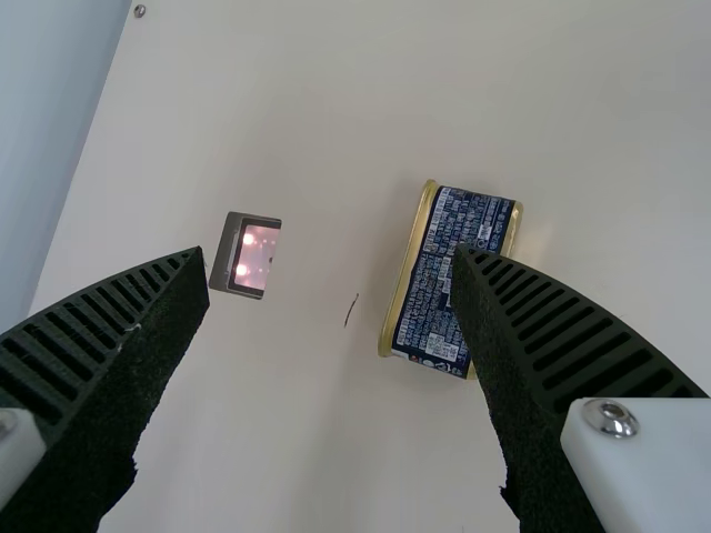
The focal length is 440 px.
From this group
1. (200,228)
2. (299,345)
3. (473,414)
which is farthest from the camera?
(200,228)

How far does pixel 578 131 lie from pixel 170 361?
0.26 metres

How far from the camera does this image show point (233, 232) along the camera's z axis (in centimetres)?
34.4

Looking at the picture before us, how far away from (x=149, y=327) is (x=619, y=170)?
0.869 ft

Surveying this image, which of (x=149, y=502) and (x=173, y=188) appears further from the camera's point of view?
(x=173, y=188)

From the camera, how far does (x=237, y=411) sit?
1.016 feet

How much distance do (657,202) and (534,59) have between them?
12.1cm

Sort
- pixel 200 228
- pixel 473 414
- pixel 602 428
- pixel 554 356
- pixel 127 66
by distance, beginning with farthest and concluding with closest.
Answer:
pixel 127 66 → pixel 200 228 → pixel 473 414 → pixel 554 356 → pixel 602 428

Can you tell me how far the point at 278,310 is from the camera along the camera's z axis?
1.034 feet

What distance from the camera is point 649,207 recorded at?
245mm

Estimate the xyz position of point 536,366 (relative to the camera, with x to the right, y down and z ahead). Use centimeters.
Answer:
(3.6, 2.2, 8.7)

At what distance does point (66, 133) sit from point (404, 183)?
371mm

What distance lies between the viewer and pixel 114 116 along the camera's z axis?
16.80 inches

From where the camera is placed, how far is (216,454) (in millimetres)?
308

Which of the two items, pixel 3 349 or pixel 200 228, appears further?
pixel 200 228

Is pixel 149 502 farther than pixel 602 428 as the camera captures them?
Yes

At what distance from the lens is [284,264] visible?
32.1cm

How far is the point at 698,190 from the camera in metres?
0.24

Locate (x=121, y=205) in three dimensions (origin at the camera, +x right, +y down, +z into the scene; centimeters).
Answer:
(-21.5, -4.9, 39.6)

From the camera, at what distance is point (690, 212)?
0.778 ft

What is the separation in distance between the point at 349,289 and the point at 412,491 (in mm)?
131

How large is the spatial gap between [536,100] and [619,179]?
0.239ft

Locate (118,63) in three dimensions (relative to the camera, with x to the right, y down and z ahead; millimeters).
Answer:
(-245, -202, 443)
